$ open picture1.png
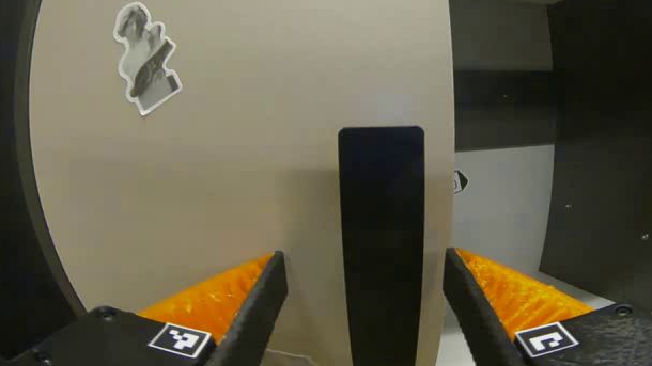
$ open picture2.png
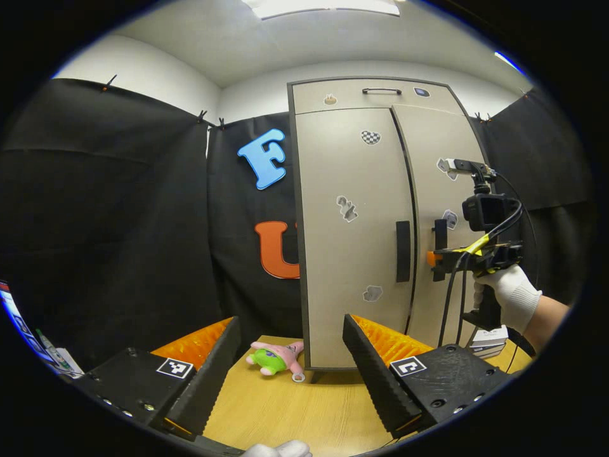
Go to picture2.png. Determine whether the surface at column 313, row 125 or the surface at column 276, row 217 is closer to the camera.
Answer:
the surface at column 313, row 125
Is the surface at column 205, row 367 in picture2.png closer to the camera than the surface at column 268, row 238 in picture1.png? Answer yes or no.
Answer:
yes
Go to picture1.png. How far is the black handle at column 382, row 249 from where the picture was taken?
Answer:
0.126m
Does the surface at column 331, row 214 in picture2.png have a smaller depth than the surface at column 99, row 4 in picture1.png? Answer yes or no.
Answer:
no
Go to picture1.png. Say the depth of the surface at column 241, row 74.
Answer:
0.145m
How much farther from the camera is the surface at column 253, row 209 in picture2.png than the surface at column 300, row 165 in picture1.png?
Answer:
0.787m
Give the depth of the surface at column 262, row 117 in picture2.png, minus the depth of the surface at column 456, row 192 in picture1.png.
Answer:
0.488m
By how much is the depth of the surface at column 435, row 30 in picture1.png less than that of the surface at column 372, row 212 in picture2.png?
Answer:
0.292m
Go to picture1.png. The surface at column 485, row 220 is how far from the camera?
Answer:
0.446m
